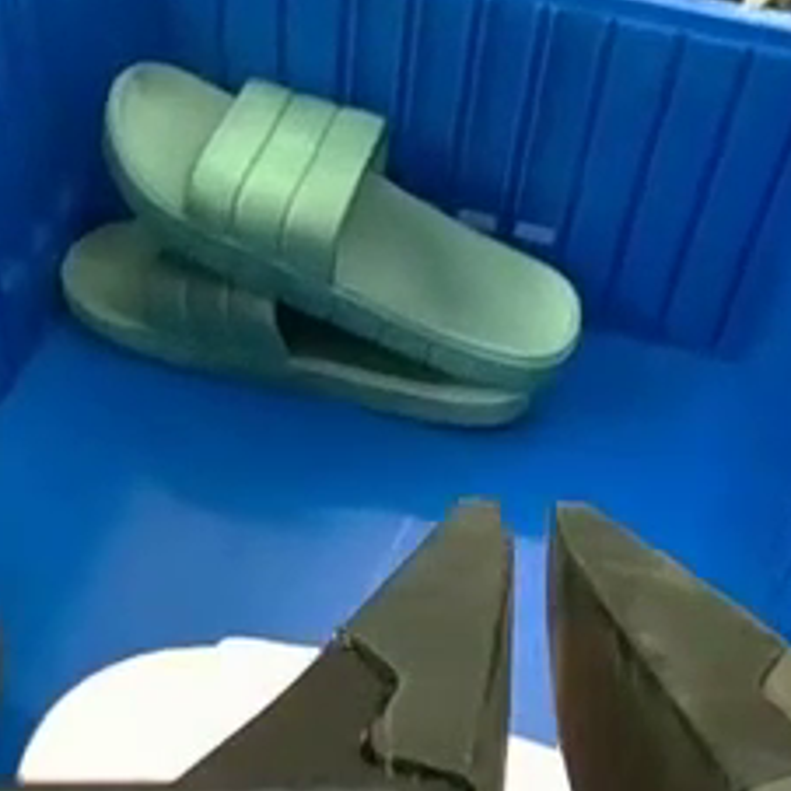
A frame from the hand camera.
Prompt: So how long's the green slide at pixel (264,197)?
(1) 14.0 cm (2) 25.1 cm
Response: (2)

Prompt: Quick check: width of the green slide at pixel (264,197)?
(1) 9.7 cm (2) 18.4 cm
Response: (1)

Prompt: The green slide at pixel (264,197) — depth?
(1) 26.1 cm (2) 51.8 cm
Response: (2)

